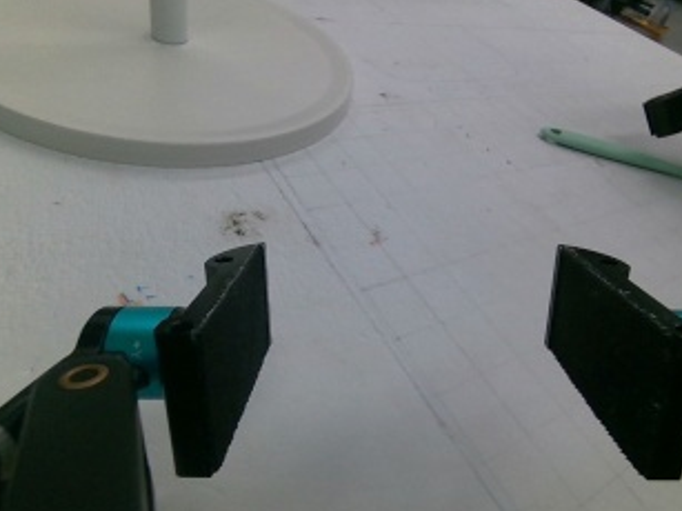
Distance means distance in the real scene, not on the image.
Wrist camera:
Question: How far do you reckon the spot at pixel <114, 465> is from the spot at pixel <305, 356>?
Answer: 4.2 inches

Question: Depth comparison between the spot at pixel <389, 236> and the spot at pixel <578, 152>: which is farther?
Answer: The spot at pixel <578, 152>

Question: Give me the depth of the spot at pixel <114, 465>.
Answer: 2.0 inches

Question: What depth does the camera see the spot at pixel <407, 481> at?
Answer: 5.3 inches

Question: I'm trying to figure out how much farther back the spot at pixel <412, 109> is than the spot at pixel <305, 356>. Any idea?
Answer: 5.7 inches

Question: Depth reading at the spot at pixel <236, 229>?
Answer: 7.6 inches

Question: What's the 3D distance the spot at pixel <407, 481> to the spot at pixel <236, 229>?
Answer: 4.4 inches

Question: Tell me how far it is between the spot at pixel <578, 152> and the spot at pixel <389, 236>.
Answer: 7.1 inches

